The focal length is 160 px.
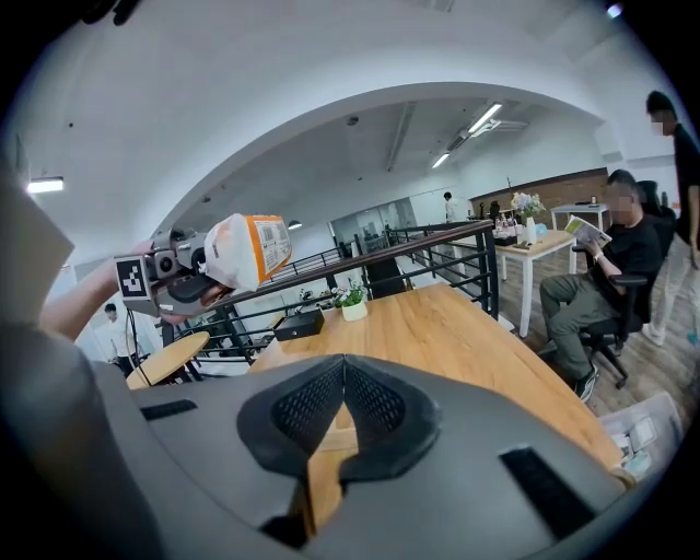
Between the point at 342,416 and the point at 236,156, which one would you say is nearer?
the point at 342,416

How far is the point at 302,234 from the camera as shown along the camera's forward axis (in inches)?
268.76

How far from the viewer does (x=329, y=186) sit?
19.702 ft

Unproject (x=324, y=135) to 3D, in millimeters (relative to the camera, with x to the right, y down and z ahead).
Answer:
(-493, -3164, 3046)

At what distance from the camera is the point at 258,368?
0.619 m

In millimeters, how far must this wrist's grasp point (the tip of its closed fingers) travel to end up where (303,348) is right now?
674

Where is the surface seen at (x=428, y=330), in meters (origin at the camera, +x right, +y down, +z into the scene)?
(0.300, 0.204, 0.551)

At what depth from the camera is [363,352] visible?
0.555 meters

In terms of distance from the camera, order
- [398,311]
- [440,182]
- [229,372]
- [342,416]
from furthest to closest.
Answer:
1. [440,182]
2. [229,372]
3. [398,311]
4. [342,416]

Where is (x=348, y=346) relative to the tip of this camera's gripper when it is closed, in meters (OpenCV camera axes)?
(0.015, 0.227, 0.514)

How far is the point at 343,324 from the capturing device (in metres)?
0.809

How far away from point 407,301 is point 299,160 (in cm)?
456.3

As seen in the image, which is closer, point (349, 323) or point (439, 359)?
point (439, 359)

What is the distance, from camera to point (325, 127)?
2793 millimetres

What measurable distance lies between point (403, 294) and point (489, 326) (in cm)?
51.5

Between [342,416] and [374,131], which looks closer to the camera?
[342,416]

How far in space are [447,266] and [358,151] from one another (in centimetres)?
465.4

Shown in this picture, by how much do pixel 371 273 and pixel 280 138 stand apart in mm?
5398

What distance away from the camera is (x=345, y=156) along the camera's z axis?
4.266 m

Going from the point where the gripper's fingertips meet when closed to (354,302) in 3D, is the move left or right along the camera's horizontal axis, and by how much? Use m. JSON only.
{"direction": "right", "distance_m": 0.050}

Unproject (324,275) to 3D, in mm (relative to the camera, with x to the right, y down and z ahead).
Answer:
(-169, -2, 1263)

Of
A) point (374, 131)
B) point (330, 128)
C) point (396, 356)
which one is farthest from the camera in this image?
point (374, 131)

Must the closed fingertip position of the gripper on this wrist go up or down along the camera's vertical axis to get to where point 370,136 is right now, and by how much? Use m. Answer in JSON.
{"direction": "up", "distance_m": 3.627}

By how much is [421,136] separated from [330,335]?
5.474 m

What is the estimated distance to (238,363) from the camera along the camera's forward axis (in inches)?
70.74

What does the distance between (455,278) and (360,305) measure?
200.6cm

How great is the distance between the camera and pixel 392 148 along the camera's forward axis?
4141 mm
